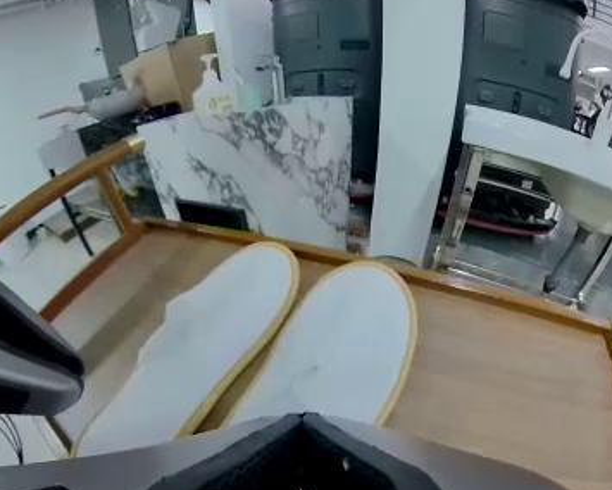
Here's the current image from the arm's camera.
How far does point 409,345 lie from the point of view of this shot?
roughly 179 mm
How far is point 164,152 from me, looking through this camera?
roughly 636 mm
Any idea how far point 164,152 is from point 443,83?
roughly 762 mm
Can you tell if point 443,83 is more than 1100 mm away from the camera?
no
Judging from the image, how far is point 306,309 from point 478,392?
roughly 154 mm
